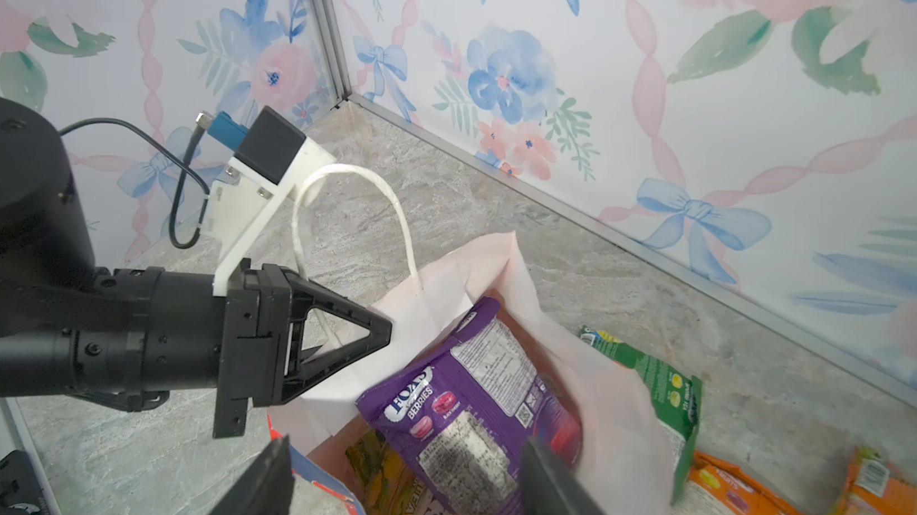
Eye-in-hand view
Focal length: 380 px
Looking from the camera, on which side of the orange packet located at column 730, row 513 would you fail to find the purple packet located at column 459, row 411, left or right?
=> Right
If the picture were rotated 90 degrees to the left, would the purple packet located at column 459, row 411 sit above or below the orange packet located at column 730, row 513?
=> Below
